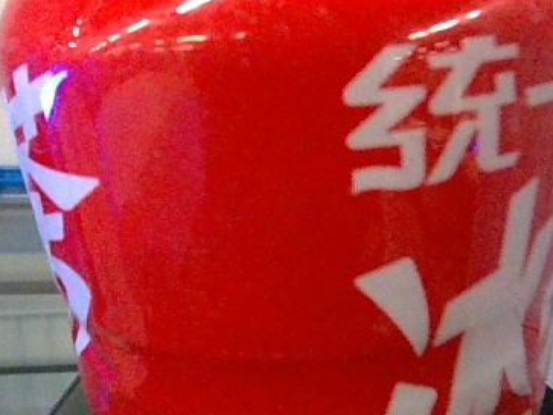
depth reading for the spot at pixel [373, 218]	2 inches
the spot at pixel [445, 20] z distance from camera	2 inches
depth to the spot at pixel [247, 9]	2 inches
